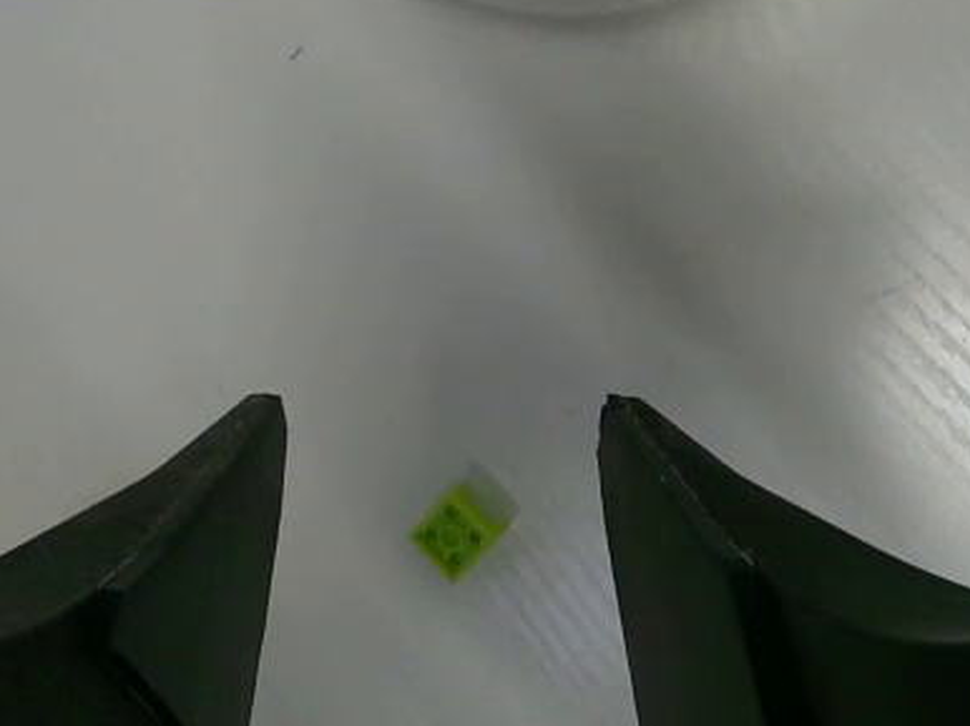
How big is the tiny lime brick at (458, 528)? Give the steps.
True size ~ 1.8 cm
Edge pixels: (430, 557), (482, 506)
Apparent size = sqrt((482 - 430)**2 + (557 - 506)**2) = 73 px
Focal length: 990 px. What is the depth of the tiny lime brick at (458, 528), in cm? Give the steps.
Depth = focal length * true size / apparent size = 990 * 1.8 / 73 = 24.4 cm
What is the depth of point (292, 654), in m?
0.261
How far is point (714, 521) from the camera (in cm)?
9.5
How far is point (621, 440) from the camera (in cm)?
13.0
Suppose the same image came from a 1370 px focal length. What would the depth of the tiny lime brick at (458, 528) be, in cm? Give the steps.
Depth = focal length * true size / apparent size = 1370 * 1.8 / 73 = 33.8 cm
